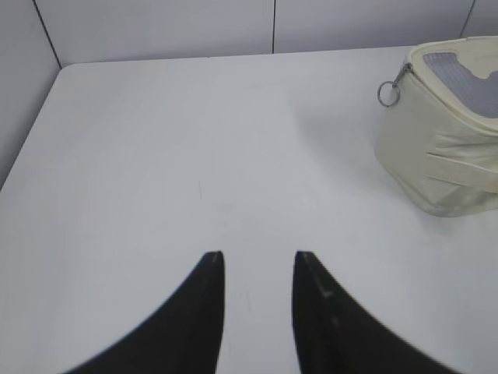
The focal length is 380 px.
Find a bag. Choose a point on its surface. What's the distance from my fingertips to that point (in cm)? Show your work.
Where the fingertips would meet: at (256, 275), depth ≈ 12.0 cm
Bag: at (443, 132), depth ≈ 38.6 cm
Forward = object depth − fingertip depth = 38.6 − 12.0 = 26.6 cm
Right of the fingertips ≈ 19.2 cm
Down from the fingertips ≈ -7.4 cm
Straight-line distance = √(forward² + right² + down²) = √(26.6² + 19.2² + (-7.4)²) = 33.6 cm
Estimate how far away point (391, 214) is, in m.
0.448
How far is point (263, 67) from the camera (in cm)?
66.9
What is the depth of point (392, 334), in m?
0.074
